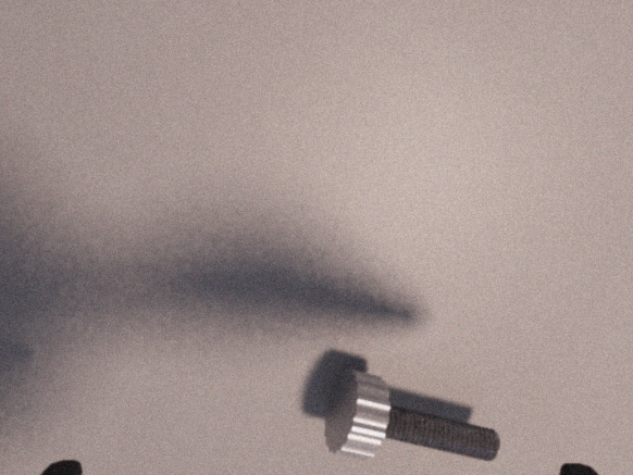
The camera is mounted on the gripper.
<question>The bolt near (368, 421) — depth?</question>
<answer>5.1 inches</answer>
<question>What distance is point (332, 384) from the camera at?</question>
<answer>5.7 inches</answer>
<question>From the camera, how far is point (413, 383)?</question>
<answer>5.8 inches</answer>
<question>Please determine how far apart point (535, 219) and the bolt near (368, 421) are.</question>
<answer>2.4 inches</answer>
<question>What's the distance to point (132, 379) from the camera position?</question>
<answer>5.4 inches</answer>
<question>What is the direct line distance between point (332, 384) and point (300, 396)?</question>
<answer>0.3 inches</answer>
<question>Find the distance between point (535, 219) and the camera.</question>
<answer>5.5 inches</answer>
